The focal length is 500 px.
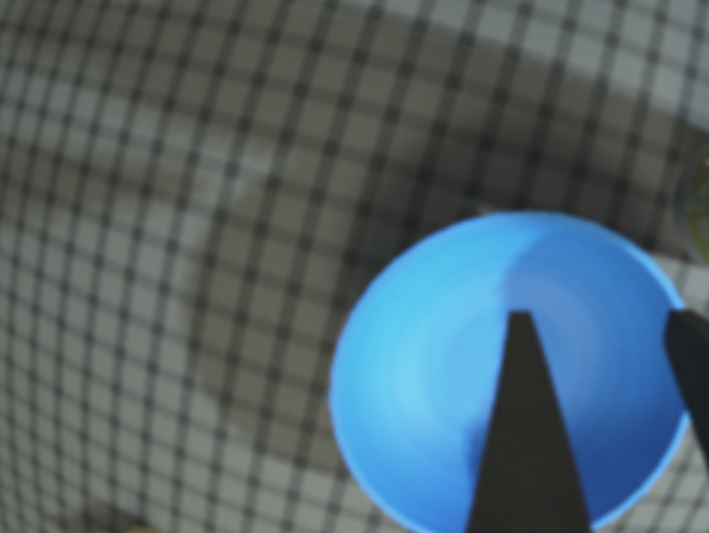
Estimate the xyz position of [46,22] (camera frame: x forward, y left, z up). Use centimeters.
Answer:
(23.3, 18.5, 13.1)

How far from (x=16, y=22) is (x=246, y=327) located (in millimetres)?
232

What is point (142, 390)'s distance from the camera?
9.76 inches

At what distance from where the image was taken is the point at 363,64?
0.208 meters

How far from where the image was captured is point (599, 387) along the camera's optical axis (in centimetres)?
20.1

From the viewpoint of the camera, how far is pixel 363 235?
0.218 metres

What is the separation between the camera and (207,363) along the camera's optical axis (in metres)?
0.239

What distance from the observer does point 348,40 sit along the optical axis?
0.207 meters

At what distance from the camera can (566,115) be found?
0.645ft

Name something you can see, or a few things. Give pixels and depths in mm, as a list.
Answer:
- bowl (450, 363): 215 mm

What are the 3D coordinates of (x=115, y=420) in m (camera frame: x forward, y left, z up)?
(0.254, 0.136, -0.086)

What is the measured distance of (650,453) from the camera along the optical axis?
0.566 feet

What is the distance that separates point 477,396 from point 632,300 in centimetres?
8.0

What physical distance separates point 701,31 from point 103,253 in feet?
1.039
